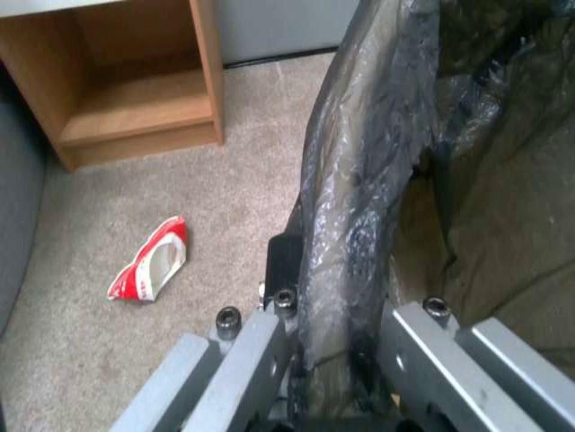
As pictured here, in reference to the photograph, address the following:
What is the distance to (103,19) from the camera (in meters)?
0.856

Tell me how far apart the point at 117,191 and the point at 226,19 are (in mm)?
515

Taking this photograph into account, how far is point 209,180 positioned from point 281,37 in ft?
1.643

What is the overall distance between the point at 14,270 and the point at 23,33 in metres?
0.378

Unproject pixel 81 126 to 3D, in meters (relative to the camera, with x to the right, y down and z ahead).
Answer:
(-0.520, -0.176, 0.742)

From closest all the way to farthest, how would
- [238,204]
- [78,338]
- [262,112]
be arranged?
[78,338], [238,204], [262,112]

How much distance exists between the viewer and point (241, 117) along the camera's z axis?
0.830 metres

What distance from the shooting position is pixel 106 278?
0.584 m

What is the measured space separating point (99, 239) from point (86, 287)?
0.305 feet

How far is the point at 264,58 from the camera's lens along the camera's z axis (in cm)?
101.1

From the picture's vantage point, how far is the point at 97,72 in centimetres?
89.0

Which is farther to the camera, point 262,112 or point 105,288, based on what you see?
point 262,112

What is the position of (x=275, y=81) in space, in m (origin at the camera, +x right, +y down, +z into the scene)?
(-0.032, -0.329, 0.938)

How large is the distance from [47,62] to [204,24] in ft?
1.274

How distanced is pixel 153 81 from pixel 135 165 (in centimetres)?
21.8

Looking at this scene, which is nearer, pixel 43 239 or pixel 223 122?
pixel 43 239

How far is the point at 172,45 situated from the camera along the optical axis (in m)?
0.937

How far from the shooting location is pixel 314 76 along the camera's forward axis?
0.945m

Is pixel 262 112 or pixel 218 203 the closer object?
pixel 218 203

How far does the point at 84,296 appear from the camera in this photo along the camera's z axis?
563 millimetres

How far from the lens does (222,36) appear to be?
3.096 ft

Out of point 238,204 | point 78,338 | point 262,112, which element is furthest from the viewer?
point 262,112

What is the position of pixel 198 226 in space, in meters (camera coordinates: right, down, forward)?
(-0.187, 0.013, 0.630)
